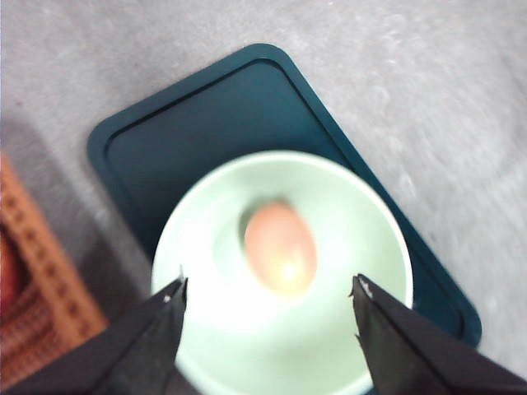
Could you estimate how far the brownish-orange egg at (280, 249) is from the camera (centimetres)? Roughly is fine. Roughly 24 cm.
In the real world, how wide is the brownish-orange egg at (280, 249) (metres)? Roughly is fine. Around 0.04 m, I'd say.
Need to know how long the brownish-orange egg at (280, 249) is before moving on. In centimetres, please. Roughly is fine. I'd guess 6 cm.
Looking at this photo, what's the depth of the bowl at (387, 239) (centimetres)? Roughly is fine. Roughly 22 cm from the viewpoint.
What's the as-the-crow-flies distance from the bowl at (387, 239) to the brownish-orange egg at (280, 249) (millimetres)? They're about 66 mm apart.
